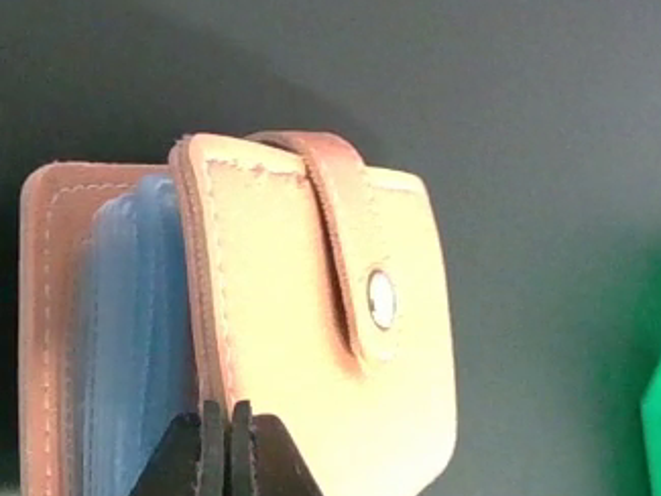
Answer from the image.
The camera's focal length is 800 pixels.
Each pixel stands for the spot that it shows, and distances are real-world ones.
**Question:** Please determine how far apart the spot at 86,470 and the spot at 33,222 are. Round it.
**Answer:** approx. 3 cm

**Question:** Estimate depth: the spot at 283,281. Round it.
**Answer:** approx. 11 cm

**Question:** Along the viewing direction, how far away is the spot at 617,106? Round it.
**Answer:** approx. 33 cm

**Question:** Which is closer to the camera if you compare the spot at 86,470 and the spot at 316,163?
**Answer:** the spot at 86,470

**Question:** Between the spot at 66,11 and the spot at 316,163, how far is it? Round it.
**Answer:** approx. 5 cm

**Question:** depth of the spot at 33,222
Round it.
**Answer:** approx. 11 cm

